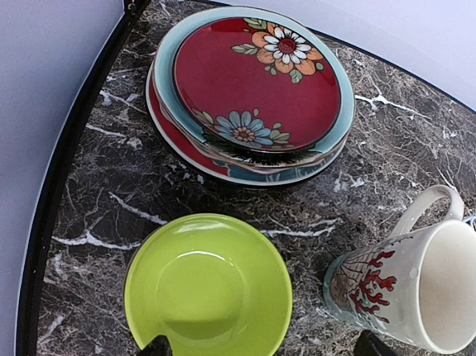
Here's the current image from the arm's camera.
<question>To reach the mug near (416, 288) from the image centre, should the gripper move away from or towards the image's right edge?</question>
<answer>towards</answer>
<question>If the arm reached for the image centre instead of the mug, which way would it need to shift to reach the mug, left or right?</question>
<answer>right</answer>
